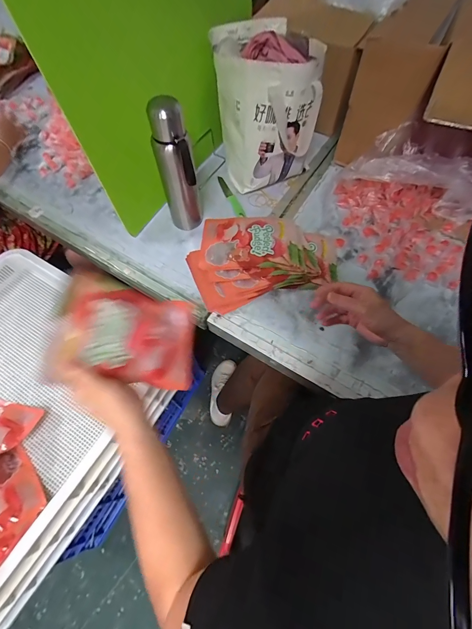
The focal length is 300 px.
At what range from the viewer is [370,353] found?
1.981 feet

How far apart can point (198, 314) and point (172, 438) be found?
69.6cm

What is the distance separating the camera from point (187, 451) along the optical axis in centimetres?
112.3

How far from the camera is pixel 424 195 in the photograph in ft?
2.43

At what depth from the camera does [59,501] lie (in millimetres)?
527

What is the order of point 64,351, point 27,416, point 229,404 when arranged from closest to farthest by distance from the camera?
point 64,351, point 27,416, point 229,404

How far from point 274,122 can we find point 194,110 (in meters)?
0.26

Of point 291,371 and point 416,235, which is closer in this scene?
point 291,371

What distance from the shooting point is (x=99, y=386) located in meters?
0.39

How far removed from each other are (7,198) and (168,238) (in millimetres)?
462

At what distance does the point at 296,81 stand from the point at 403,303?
50.1 cm

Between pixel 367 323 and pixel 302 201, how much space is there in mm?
481

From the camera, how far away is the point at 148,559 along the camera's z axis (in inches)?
13.37

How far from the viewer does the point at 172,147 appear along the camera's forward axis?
1.849 ft

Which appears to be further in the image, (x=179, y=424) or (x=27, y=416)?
(x=179, y=424)

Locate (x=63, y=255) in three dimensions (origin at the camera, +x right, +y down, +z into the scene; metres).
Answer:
(-0.606, -0.208, 1.049)

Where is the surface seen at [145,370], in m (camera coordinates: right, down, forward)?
(-0.140, 0.086, 0.460)

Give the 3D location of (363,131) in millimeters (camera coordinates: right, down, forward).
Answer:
(389, -560, 912)

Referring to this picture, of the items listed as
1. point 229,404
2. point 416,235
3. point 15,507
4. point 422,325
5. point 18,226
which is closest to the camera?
point 15,507

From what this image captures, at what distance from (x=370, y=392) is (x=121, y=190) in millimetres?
640

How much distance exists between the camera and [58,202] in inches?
31.86

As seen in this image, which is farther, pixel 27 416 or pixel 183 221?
pixel 183 221

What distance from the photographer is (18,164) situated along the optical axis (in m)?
0.88
